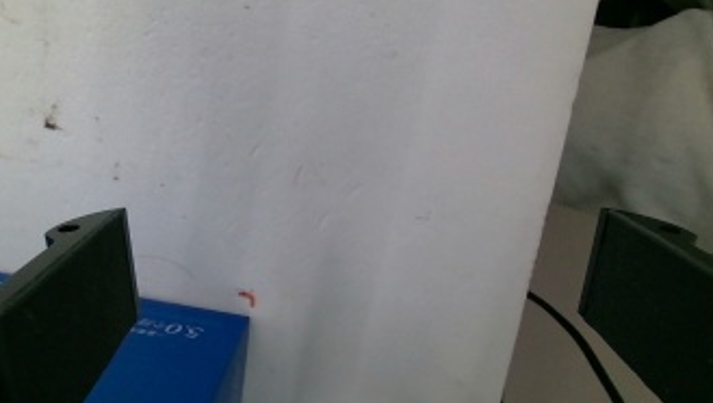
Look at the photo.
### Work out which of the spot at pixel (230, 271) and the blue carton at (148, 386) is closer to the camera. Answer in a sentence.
Between the blue carton at (148, 386) and the spot at pixel (230, 271), the nearer to the camera turns out to be the blue carton at (148, 386).

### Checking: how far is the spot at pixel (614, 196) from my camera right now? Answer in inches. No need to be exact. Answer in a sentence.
The spot at pixel (614, 196) is at a depth of 14 inches.

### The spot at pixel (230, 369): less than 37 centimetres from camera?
Yes

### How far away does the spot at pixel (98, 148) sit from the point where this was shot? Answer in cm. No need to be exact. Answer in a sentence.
The distance from the camera to the spot at pixel (98, 148) is 23 centimetres.

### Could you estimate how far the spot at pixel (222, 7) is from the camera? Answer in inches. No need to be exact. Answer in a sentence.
The estimated depth of the spot at pixel (222, 7) from the camera is 9 inches.

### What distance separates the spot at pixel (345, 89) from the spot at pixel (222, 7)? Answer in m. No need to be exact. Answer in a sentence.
In the real scene, the spot at pixel (345, 89) and the spot at pixel (222, 7) are separated by 0.07 metres, point to point.

